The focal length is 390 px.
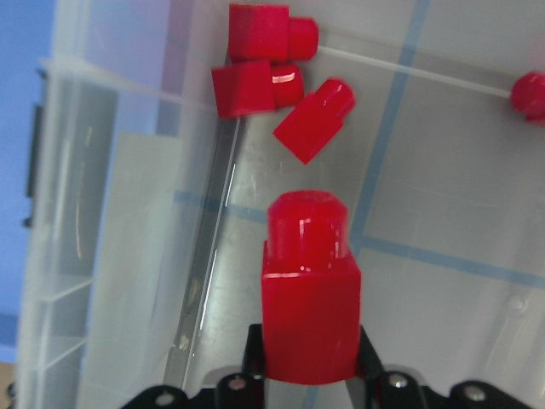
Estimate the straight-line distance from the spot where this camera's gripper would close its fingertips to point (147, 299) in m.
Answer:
0.07

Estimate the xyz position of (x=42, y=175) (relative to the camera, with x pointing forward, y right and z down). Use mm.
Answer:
(96, -57, -7)

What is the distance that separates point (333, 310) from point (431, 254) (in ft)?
0.68

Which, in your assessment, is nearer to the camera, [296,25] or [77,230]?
[77,230]

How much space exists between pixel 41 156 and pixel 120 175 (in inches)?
1.22

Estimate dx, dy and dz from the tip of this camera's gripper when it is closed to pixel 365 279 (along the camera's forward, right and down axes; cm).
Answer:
(14.7, 5.8, 0.0)

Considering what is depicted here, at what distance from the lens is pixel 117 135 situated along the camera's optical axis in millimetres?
117

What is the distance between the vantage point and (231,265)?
30.7 cm

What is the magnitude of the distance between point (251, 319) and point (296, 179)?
0.381 feet

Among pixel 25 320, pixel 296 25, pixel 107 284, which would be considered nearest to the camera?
pixel 25 320

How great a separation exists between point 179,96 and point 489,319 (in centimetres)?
29.0

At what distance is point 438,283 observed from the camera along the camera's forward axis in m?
0.31

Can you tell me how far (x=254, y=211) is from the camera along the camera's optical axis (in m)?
0.30

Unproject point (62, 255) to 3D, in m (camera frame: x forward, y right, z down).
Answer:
(0.105, -0.057, 0.013)

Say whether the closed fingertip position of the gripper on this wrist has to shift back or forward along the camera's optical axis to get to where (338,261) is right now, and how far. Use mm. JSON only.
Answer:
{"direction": "back", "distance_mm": 36}

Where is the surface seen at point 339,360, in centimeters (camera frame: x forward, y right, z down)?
(12.5, 2.1, 4.9)

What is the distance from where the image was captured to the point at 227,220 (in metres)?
0.30

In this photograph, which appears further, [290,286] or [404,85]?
[404,85]

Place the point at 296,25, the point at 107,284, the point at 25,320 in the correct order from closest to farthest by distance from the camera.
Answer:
the point at 25,320
the point at 107,284
the point at 296,25

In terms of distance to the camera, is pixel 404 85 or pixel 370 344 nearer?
pixel 370 344

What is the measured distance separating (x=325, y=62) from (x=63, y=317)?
0.23 metres

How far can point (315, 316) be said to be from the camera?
12.4 cm

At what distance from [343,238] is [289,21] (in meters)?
0.19

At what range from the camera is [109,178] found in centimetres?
11.8

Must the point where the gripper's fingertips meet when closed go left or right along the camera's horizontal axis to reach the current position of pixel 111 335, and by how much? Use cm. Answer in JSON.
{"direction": "left", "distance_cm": 7.2}

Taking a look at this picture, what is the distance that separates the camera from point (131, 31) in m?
0.11

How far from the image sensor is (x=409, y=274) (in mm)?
305
